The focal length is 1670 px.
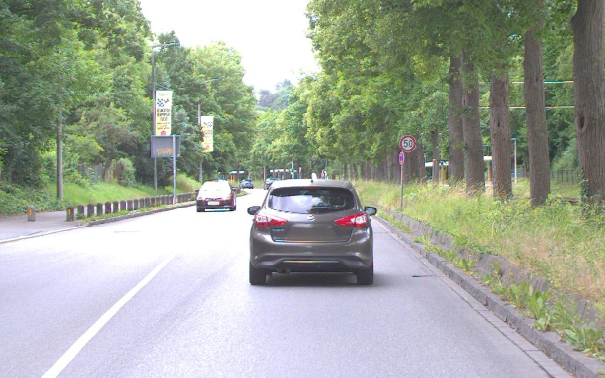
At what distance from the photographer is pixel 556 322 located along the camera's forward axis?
1509cm

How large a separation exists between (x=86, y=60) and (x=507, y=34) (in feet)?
105

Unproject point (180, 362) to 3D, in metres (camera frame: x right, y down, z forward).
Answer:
(-1.01, 1.44, 13.93)

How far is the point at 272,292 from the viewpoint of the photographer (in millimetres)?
22599

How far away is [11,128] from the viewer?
193 ft

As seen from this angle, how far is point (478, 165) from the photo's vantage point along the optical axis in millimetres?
60192

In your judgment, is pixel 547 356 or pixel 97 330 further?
pixel 97 330

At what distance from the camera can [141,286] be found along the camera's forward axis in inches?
933

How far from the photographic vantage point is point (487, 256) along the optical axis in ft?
86.7

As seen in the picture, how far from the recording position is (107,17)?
62912 millimetres

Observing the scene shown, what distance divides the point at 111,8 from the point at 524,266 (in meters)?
42.9

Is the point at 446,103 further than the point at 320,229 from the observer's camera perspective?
Yes

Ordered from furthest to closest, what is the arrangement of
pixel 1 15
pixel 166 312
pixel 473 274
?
pixel 1 15, pixel 473 274, pixel 166 312

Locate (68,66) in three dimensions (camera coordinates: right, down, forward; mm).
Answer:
(-9198, -4808, 66073)

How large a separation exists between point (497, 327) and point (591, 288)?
8.10ft

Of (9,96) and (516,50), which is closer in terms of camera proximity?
(516,50)

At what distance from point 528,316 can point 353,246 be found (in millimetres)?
5874

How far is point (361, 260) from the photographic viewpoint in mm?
22498

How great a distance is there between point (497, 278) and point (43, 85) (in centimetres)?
4164

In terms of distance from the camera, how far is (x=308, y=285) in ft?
78.9

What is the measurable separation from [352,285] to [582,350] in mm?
10812

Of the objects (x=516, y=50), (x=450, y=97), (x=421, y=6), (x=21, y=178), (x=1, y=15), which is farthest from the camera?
(x=21, y=178)

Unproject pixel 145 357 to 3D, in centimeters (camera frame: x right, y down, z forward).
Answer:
(-134, 143, 1424)
